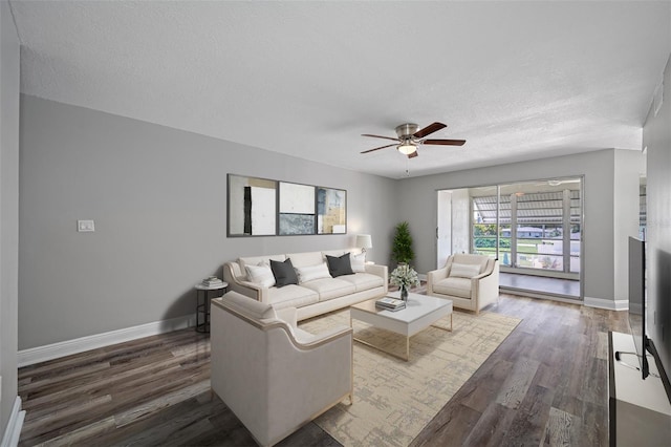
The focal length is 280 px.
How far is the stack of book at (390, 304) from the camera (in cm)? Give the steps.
Edge pixels: (375, 301), (405, 306)
Physical size ~ 36.5 cm
Size in the image = sqrt((405 - 375)**2 + (306 - 301)**2) = 30 px
Distance = focal length * physical size / size in the image = 280 * 36.5 / 30 = 340.7 cm
